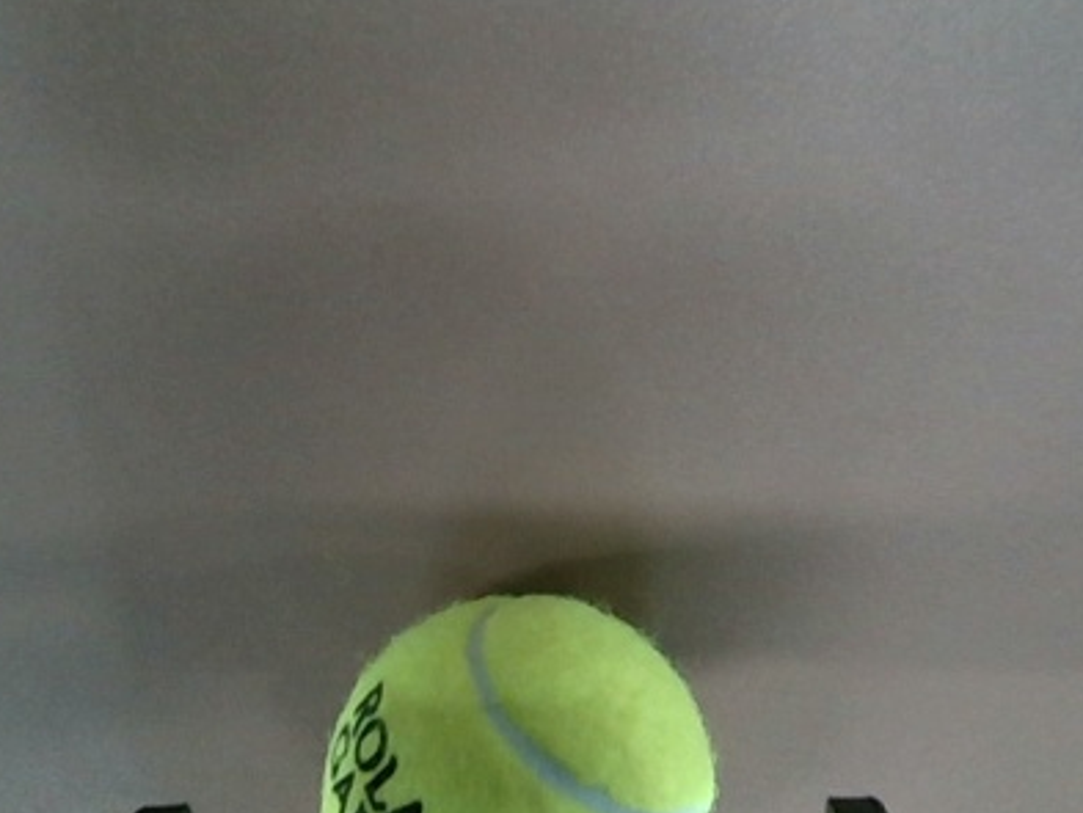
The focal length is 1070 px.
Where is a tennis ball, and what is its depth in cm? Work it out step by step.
Pixel: (516, 764)
Opposite edges: (323, 803), (712, 803)
Apparent size = 712 - 323 = 389 px
Physical size ≈ 6.3 cm
Depth = focal length * physical size / apparent size = 1070 * 6.3 / 389 = 17.3 cm
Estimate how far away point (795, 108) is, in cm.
16.7
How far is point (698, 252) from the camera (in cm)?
17.7
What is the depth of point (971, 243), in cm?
17.7
